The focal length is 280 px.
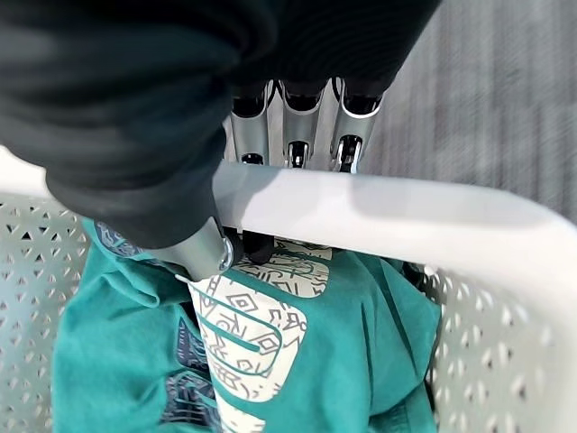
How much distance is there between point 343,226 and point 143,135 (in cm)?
5.1

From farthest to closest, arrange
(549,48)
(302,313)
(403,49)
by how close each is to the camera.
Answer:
(549,48), (302,313), (403,49)

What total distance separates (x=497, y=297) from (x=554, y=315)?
0.02m

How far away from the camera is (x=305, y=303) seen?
0.361ft

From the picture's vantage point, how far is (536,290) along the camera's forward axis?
0.06m

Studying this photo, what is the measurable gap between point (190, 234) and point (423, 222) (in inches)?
2.15

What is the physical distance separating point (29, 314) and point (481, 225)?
9.53 inches

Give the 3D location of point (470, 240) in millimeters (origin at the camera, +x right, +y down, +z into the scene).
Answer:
(44, 2, 63)

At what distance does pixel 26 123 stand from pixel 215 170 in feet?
0.10

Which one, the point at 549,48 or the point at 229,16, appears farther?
the point at 549,48

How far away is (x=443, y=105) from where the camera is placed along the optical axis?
0.51 meters

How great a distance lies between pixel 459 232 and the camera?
0.209ft

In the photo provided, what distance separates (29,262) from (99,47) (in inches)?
7.99

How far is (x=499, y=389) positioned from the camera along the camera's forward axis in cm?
7.9

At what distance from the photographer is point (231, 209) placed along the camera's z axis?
83mm

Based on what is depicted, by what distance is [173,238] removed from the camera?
2.58 inches

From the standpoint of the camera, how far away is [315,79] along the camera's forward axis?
2.46 inches

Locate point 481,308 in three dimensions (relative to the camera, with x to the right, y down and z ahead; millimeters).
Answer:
(63, 24, 86)

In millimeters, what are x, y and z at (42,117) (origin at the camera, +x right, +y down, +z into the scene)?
(-30, -14, 37)

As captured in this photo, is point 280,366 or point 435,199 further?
point 280,366

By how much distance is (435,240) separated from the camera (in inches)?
2.60

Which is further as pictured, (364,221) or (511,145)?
(511,145)

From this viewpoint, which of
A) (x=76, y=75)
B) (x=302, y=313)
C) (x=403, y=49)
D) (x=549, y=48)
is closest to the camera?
(x=76, y=75)
